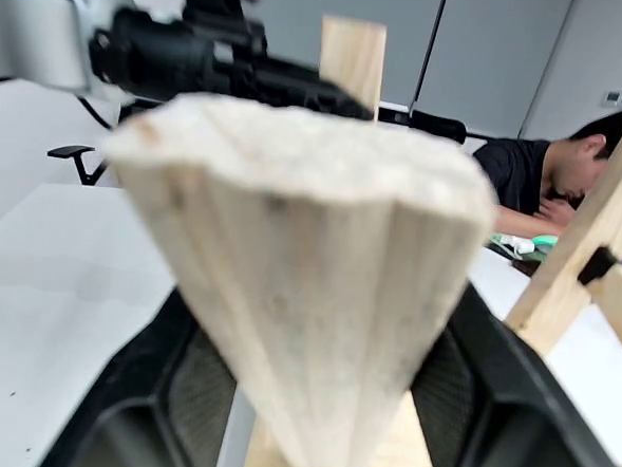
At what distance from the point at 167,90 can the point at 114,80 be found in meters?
0.03

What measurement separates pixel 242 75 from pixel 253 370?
0.16 m

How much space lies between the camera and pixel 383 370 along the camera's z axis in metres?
0.07

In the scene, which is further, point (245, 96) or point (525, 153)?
point (525, 153)

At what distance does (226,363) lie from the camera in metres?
0.07

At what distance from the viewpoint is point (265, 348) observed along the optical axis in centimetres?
6.2

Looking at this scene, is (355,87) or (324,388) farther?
(355,87)

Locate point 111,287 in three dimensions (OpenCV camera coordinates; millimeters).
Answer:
(-216, 59, 343)

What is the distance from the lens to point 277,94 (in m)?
0.18

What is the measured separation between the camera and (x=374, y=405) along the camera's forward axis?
0.248 ft

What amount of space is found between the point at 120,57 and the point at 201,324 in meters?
0.18

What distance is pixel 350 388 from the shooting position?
0.228ft

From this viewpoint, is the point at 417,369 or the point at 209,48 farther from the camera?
the point at 209,48

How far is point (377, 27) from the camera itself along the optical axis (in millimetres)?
177

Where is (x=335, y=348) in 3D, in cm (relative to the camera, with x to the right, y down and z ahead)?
(0.5, 2.2, 6.1)

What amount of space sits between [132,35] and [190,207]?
0.587 ft

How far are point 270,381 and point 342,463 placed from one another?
0.197 ft

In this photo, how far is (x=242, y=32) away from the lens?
174 millimetres

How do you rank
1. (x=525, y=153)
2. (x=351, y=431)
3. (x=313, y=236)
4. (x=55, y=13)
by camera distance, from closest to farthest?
1. (x=313, y=236)
2. (x=351, y=431)
3. (x=55, y=13)
4. (x=525, y=153)

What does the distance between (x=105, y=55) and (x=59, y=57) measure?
2.8cm

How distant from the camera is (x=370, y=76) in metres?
0.18

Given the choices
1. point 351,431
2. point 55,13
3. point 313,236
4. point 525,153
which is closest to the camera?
point 313,236

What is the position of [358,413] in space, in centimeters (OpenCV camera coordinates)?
(1.2, 4.6, 7.9)
